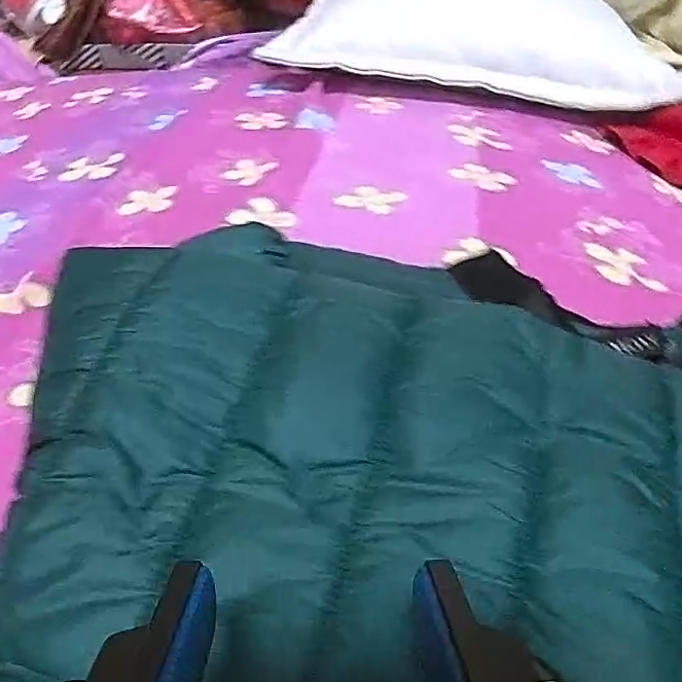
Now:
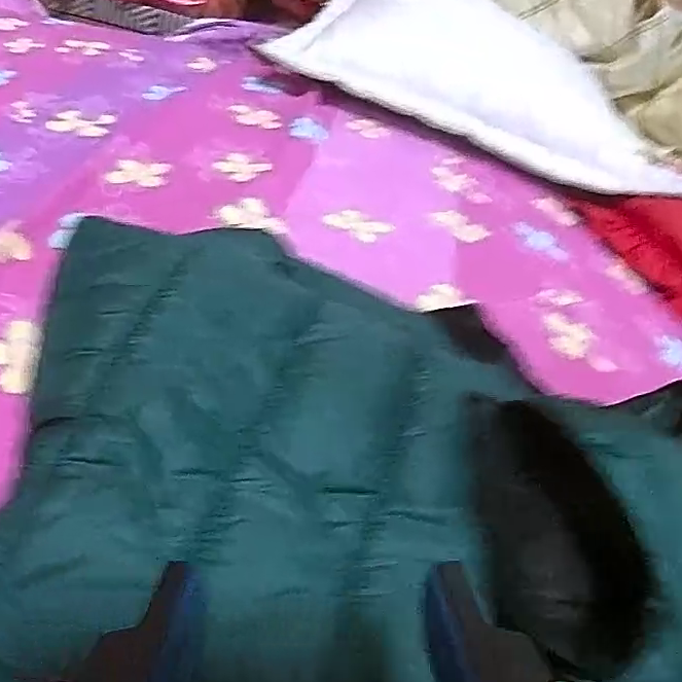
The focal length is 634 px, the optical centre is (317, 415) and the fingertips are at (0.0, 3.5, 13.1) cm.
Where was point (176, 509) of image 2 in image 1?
[155, 510]
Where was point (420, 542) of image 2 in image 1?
[421, 506]
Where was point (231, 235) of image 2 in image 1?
[217, 235]
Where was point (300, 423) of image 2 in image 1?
[286, 406]
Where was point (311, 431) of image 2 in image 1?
[297, 412]
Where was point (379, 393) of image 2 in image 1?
[368, 363]
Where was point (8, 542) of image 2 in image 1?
[5, 561]
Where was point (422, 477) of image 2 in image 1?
[420, 440]
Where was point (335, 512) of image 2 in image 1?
[327, 488]
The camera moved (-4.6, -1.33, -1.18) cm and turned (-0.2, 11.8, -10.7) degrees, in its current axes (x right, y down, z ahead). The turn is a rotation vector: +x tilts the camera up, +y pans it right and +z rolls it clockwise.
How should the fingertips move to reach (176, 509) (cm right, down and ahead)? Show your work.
Same point in image 1: (155, 510)
Lens distortion: small
Corrected for the turn = (155, 510) rotated by (0.2, -11.8, 10.7) degrees = (-10, 468)
Disparity in x = -10 - 176 = -186 px
Pixels from centre = -10 - 317 = -327 px
Depth = (focal length * move right - pixels from centre * move ahead) / disparity = (634 * (-4.6) - (-327) * (-1.18)) / (-186) = (-2916.4 - 385.86) / (-186) = -3302.26 / (-186) = 17.8 cm
Right of the camera ≈ -4.1 cm
Down from the camera ≈ 2.7 cm
Offset = (right, down, depth) - fingertips = (-4.1, 2.7, 17.8) - (0.0, 3.5, 13.1) = (-4.1, -0.8, 4.7) cm
Between the fingers? no
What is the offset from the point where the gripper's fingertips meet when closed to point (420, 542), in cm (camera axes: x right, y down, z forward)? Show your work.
Same point in image 1: (421, 506)
Lens distortion: small
Corrected for the turn = (421, 506) rotated by (0.2, -11.8, 10.7) degrees = (272, 508)
Disparity in x = 272 - 420 = -148 px
Pixels from centre = 272 - 317 = -45 px
Depth = (focal length * move right - pixels from centre * move ahead) / disparity = (634 * (-4.6) - (-45) * (-1.18)) / (-148) = (-2916.4 - 53.1) / (-148) = -2969.5 / (-148) = 20.1 cm
Right of the camera = (x - centre x) * depth / focal length = (420 - 317) * 20.1 / 634 = 3.3 cm
Down from the camera = (y - centre y) * depth / focal length = (542 - 415) * 20.1 / 634 = 4.0 cm
Offset = (right, down, depth) - fingertips = (3.3, 4.0, 20.1) - (0.0, 3.5, 13.1) = (3.3, 0.5, 7.0) cm
Between the fingers? no
